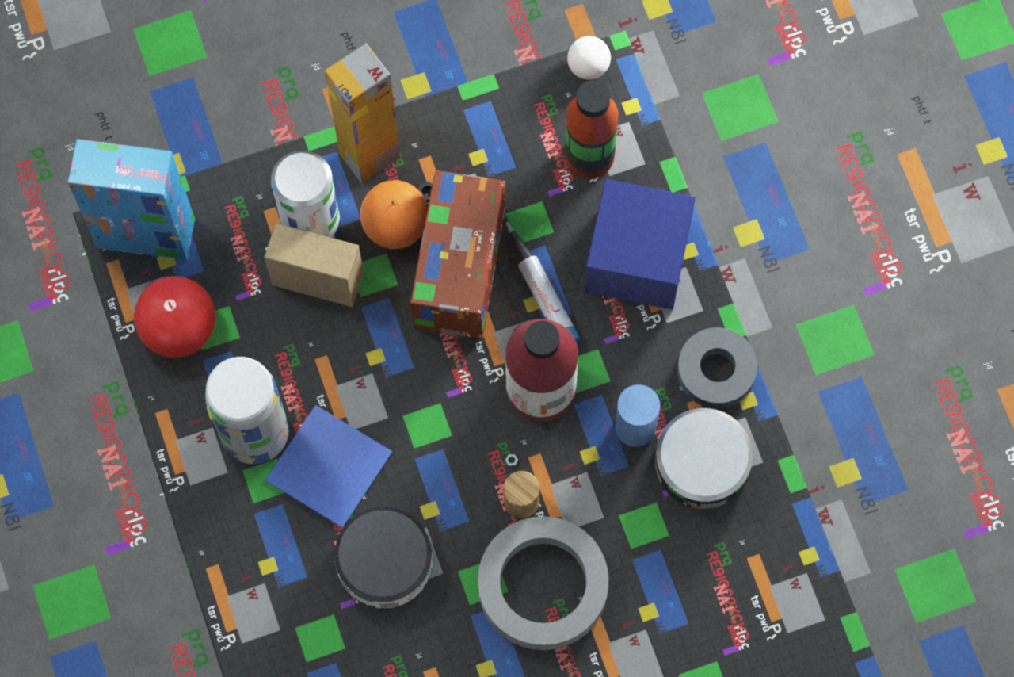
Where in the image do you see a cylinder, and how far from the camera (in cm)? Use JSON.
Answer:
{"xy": [521, 495], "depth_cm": 235.5}

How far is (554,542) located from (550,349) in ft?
0.641

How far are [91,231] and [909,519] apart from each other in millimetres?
1213

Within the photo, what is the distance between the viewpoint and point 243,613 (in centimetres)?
237.2

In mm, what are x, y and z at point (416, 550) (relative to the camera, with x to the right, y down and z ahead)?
(-79, 185, 2352)

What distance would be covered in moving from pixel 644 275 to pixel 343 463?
12.46 inches

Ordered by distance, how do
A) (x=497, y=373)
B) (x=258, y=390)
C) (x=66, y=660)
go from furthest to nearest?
(x=66, y=660)
(x=497, y=373)
(x=258, y=390)

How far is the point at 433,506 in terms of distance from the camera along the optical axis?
7.874 ft

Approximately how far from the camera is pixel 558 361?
2308 mm

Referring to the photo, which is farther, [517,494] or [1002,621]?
[1002,621]

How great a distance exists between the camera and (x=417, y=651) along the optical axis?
7.747 feet

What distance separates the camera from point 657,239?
2.397m

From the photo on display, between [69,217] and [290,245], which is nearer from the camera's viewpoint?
[290,245]

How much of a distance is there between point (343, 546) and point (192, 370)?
0.225m

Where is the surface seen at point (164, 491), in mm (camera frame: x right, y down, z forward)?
(-306, 136, 2406)

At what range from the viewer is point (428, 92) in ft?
11.151

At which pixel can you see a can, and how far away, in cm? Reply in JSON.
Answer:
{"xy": [306, 194], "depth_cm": 234.6}

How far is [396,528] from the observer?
2.358m

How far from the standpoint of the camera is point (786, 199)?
3.353m
